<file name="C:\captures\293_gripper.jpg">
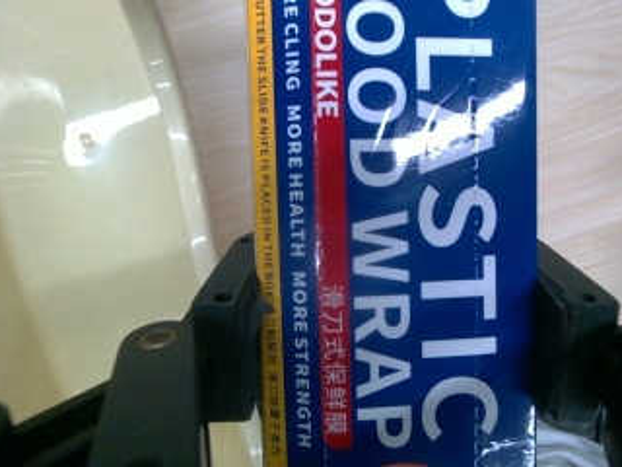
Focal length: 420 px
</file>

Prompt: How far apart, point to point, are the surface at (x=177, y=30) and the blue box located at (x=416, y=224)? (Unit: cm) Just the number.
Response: 28.8

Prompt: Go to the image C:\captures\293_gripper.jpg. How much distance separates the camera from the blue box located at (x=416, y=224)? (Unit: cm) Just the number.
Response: 7.8

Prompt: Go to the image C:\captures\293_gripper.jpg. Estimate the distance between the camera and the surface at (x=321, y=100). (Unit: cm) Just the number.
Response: 7.7

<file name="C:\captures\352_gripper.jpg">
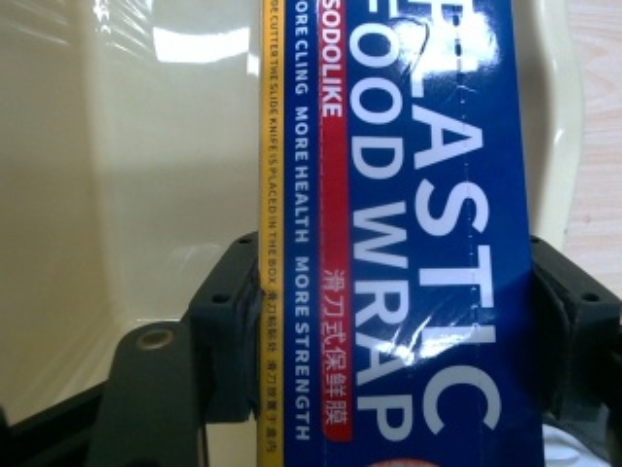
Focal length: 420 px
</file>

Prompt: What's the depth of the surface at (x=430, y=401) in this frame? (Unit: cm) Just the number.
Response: 7.8

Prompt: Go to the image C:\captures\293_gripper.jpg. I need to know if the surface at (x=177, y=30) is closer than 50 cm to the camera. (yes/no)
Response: Yes

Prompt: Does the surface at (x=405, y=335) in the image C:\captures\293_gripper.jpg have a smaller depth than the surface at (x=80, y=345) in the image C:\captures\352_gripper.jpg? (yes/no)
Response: Yes

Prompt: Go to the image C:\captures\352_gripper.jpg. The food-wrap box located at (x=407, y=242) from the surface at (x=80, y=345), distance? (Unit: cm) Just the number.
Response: 19.3

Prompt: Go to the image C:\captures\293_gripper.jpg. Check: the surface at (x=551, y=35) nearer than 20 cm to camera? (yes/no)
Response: No

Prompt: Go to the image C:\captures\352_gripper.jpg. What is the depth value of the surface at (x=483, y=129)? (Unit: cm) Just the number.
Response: 8.3

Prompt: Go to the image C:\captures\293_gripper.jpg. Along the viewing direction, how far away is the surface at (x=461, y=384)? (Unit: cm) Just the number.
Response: 7.9

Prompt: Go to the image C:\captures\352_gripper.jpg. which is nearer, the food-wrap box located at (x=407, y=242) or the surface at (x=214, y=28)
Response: food-wrap box located at (x=407, y=242)

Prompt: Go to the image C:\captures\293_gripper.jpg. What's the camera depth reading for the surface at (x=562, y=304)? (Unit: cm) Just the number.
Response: 7.2

